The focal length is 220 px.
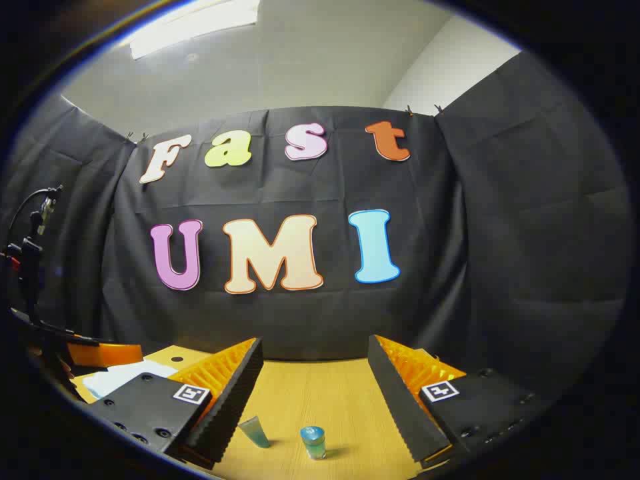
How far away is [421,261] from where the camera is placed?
0.811m

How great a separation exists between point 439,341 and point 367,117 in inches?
55.75

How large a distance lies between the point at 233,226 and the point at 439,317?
990 mm

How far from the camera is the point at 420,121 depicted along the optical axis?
3.504 ft

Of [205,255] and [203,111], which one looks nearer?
[205,255]

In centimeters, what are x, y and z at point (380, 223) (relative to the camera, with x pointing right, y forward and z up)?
(24.7, 85.4, 7.7)

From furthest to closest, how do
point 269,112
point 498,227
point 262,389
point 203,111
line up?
point 203,111
point 269,112
point 498,227
point 262,389

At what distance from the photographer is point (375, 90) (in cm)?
227.6

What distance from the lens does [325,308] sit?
757 mm

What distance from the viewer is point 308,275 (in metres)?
0.784

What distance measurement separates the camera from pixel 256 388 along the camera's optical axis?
52.2 centimetres

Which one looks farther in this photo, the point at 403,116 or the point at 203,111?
the point at 203,111

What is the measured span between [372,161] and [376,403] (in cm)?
111.6

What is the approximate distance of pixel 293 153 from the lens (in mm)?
982

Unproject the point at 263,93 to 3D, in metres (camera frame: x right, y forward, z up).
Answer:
(-0.750, 2.171, 2.237)

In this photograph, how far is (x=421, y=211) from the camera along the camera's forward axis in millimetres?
877

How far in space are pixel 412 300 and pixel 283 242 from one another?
1.905 feet

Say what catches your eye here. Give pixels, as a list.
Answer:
- blue cap (313, 441)
